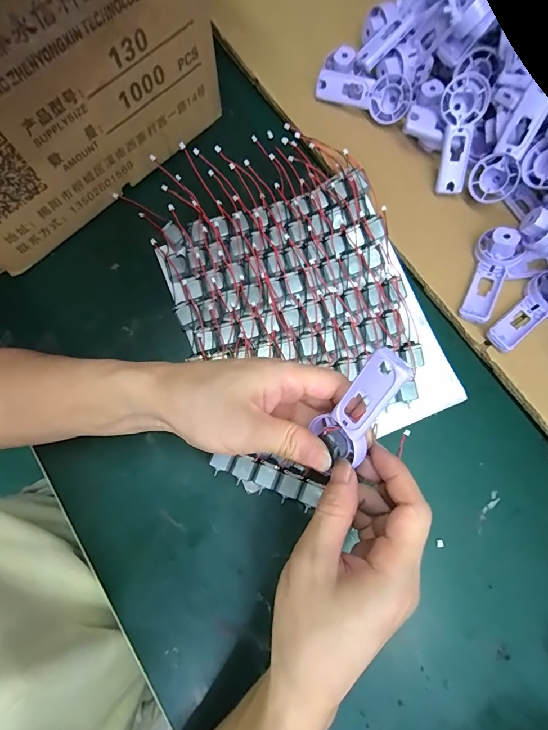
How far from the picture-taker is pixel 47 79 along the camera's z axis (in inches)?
9.66

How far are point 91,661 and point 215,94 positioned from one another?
1.613ft

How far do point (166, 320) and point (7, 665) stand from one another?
259mm

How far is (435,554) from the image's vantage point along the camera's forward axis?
30.4 cm

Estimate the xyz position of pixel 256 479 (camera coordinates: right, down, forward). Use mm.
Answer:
(-14, 93, 300)

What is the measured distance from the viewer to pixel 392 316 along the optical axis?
0.332 m

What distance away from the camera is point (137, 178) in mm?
366

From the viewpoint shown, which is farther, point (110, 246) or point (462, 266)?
point (110, 246)

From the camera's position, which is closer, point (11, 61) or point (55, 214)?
point (11, 61)

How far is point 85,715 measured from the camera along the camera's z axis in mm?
269

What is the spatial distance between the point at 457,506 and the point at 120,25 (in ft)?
1.461

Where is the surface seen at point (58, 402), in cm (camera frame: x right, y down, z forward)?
(-14.0, 2.4, 24.1)

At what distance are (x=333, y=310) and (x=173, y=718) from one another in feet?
1.105

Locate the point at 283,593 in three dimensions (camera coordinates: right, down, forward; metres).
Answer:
(0.005, 0.126, 0.204)

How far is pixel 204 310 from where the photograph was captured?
1.083 ft

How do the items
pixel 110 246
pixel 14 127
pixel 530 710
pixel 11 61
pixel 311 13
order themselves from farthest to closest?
pixel 311 13
pixel 110 246
pixel 530 710
pixel 14 127
pixel 11 61

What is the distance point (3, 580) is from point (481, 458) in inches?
14.87

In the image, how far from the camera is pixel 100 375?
0.239 metres

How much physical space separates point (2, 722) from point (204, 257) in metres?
0.334

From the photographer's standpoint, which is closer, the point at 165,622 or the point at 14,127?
the point at 14,127

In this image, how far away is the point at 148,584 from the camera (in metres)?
0.299

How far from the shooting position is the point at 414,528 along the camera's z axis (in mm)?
197

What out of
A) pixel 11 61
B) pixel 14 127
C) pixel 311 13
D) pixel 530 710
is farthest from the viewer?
pixel 311 13
